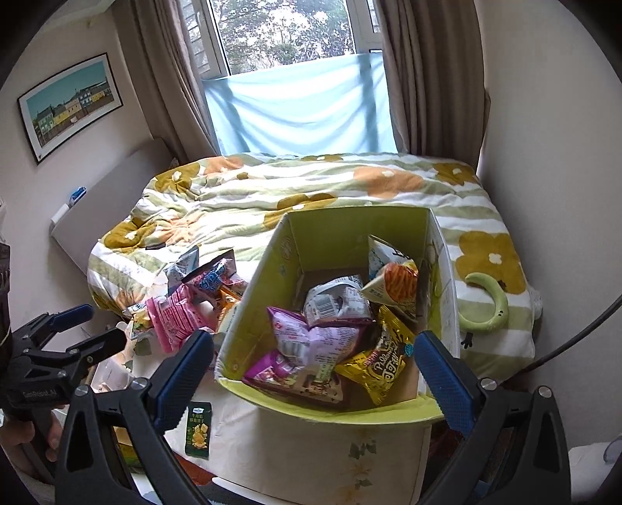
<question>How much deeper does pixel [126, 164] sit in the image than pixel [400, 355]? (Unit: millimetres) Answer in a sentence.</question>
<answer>Measured from the camera, pixel [126, 164] sits behind pixel [400, 355] by 825 millimeters.</answer>
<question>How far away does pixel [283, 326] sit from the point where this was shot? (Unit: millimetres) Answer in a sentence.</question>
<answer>From the lens, pixel [283, 326] is about 276 millimeters away.</answer>
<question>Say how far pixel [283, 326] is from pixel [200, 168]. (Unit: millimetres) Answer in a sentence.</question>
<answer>The distance from pixel [283, 326] to pixel [200, 168] is 1360 millimeters.</answer>
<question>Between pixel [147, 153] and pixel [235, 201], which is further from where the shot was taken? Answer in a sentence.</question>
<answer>Of pixel [235, 201] and pixel [147, 153], the camera is farther from pixel [147, 153].</answer>
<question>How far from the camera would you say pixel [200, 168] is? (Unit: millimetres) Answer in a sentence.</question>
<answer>The distance from the camera to pixel [200, 168] is 1264 millimeters.</answer>
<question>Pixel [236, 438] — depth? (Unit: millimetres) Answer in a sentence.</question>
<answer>Pixel [236, 438] lies at roughly 274 millimeters from the camera.</answer>
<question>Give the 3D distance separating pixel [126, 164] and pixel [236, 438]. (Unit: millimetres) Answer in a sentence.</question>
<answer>The Euclidean distance from pixel [126, 164] to pixel [236, 438] measures 1672 millimeters.</answer>
